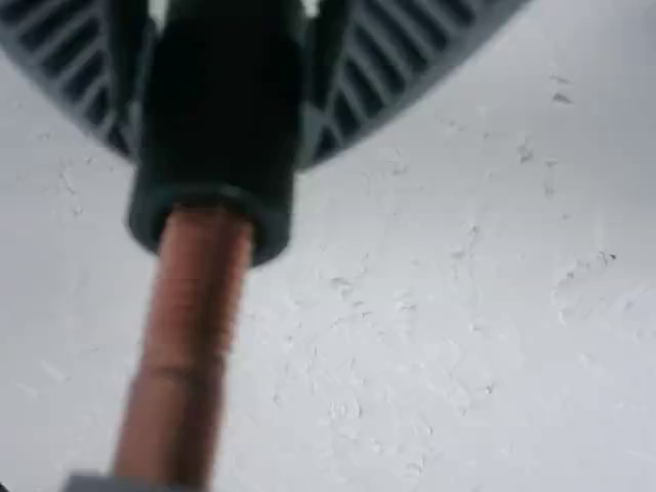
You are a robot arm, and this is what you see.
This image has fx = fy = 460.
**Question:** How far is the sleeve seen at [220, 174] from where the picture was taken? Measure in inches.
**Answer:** 3.2 inches

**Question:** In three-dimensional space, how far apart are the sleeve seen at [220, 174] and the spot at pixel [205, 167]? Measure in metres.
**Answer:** 0.003 metres

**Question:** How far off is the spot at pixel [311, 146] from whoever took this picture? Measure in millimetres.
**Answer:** 99 millimetres

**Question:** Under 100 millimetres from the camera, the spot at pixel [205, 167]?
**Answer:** yep

